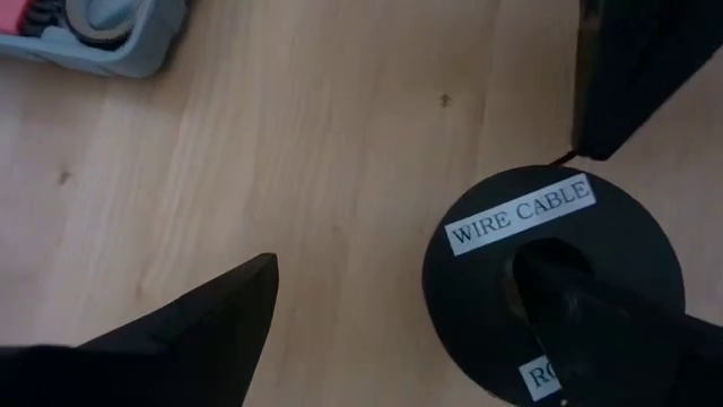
### Would the gripper have to move left or right to meet the small black spool at x=611, y=231?
right

